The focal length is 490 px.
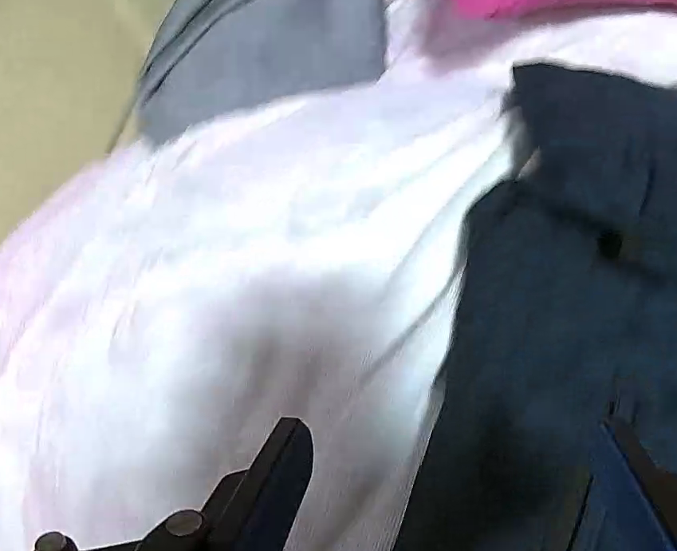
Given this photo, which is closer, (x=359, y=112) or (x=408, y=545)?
(x=408, y=545)

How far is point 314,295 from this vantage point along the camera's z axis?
0.27m

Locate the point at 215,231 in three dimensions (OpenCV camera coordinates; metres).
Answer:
(-0.085, -0.030, 0.330)

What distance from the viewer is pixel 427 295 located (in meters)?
0.25

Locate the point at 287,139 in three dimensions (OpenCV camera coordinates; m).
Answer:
(-0.046, -0.113, 0.401)

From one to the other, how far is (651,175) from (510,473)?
17.9 cm

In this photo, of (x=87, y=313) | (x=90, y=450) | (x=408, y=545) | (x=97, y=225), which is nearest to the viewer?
(x=408, y=545)

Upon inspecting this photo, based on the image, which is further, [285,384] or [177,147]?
[177,147]

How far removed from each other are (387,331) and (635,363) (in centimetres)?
11.8

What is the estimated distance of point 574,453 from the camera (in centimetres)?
16.2

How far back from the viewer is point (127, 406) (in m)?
0.24

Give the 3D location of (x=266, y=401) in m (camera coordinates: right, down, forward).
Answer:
(-0.036, 0.059, 0.228)

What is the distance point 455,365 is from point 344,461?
62mm

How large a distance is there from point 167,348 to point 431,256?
15.7cm

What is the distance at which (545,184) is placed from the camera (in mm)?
250

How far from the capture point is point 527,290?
216 millimetres

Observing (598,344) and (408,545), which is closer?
(408,545)

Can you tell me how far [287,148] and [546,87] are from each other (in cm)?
20.5

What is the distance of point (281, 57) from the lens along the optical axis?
45.0 centimetres

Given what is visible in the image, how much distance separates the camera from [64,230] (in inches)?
14.27

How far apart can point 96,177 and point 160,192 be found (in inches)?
3.27

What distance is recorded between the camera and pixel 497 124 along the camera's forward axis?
35.4cm

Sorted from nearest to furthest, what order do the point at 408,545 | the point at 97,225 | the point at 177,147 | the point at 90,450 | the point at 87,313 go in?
1. the point at 408,545
2. the point at 90,450
3. the point at 87,313
4. the point at 97,225
5. the point at 177,147
